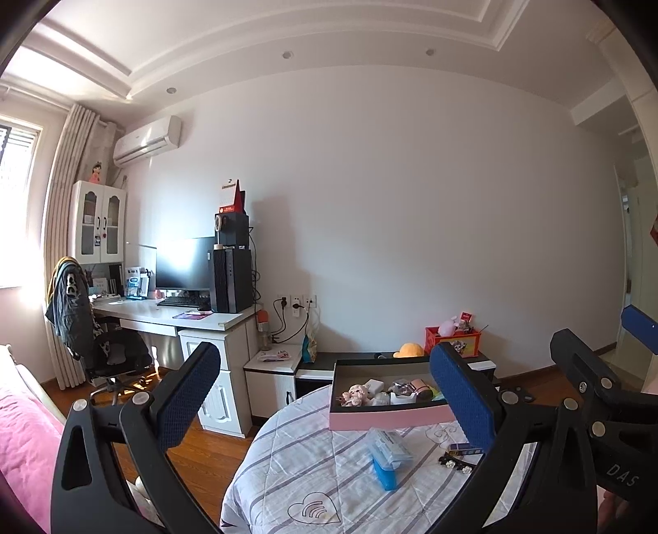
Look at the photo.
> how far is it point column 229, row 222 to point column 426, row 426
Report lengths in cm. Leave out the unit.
138.2
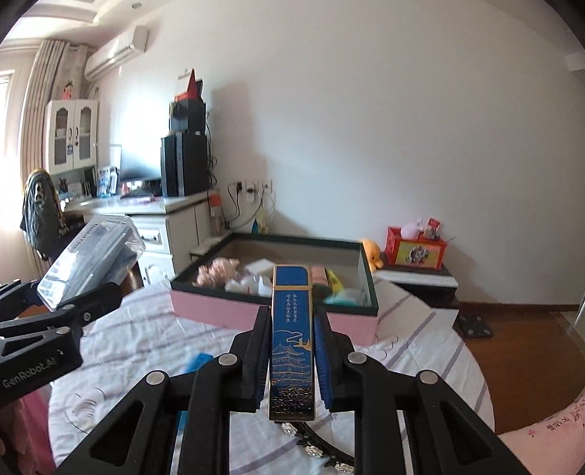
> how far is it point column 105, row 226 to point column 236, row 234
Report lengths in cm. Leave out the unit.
37.9
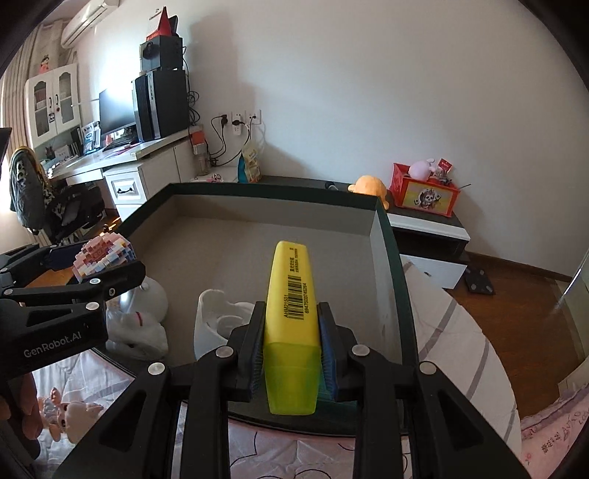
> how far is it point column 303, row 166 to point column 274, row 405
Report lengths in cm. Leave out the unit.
122.2
